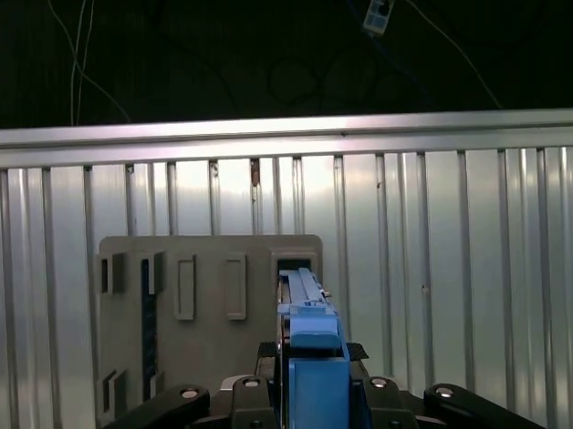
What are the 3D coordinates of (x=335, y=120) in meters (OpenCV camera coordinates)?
(0.047, -0.090, 0.347)

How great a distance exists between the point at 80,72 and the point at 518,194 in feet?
4.238

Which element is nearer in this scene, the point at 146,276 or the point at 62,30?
the point at 146,276

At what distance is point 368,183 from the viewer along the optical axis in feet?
1.143

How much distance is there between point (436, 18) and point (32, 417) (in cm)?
140.9

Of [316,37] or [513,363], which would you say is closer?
[513,363]

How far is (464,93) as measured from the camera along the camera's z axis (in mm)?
1191

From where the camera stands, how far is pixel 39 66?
1169 mm

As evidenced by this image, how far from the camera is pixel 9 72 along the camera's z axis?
1168mm

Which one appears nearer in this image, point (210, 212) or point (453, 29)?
point (210, 212)

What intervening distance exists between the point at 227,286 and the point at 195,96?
98.6 cm

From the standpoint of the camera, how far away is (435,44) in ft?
3.907

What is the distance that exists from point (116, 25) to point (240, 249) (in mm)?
1176

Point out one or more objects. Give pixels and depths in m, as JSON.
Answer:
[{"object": "tray", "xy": [209, 307], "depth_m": 0.331}]

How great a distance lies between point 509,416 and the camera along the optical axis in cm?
10.0

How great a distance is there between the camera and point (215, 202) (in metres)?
0.348

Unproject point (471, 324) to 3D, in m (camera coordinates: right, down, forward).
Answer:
(0.180, 0.108, 0.348)

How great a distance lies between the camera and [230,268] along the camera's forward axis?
32.6cm
